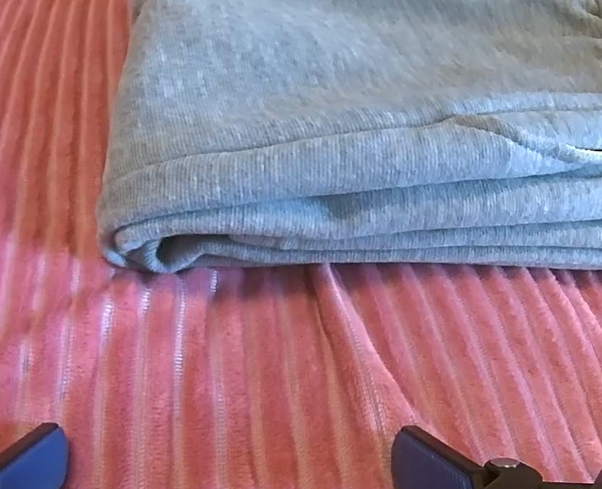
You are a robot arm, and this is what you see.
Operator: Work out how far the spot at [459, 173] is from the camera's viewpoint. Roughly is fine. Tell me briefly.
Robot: Somewhere near 17 cm.
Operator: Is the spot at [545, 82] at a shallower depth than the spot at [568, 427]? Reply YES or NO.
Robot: NO
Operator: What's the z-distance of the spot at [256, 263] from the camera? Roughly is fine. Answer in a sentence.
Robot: The camera is 19 cm from the spot at [256, 263].
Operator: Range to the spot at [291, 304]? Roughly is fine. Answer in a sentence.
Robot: Its depth is about 19 cm.
